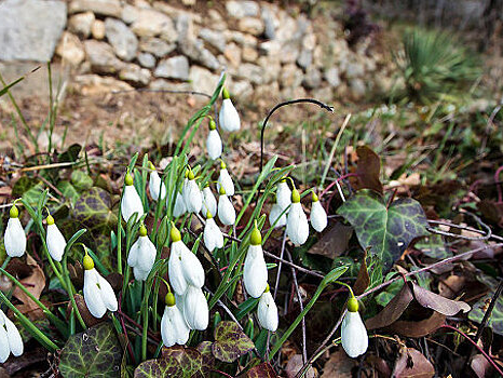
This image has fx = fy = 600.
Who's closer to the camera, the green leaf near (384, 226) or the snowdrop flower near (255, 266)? snowdrop flower
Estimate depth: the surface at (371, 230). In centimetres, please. 37
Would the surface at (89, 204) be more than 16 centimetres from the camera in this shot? Yes.
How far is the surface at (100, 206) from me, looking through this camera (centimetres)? 39
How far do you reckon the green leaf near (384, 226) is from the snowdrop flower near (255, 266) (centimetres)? 13
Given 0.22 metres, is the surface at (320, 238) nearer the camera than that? No.
